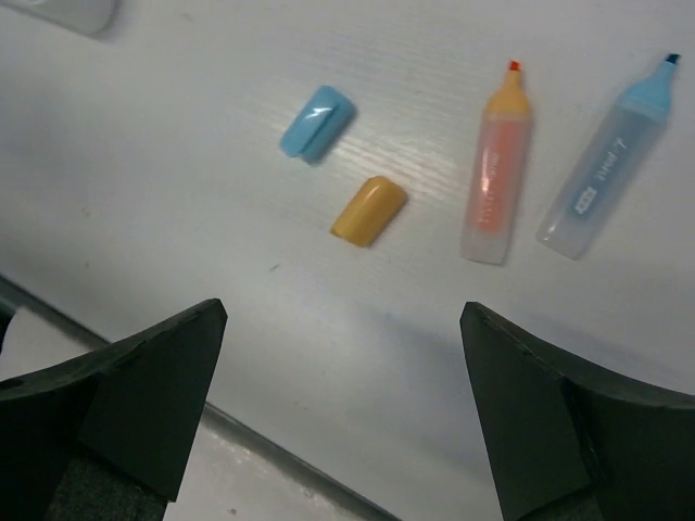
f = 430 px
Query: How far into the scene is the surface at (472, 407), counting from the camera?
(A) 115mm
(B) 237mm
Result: B
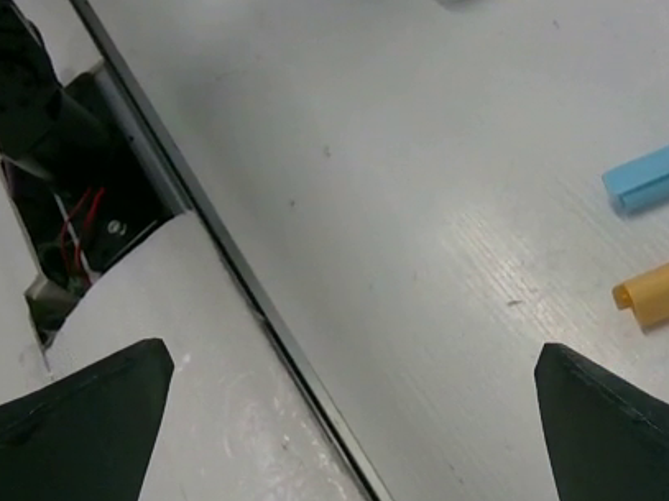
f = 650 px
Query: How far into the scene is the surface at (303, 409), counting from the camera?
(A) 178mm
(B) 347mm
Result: B
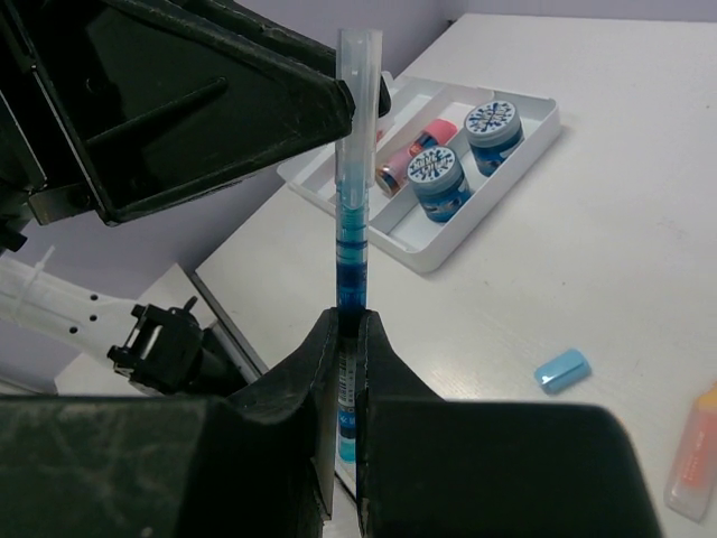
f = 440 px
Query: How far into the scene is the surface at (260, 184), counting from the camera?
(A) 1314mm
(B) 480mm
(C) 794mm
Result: C
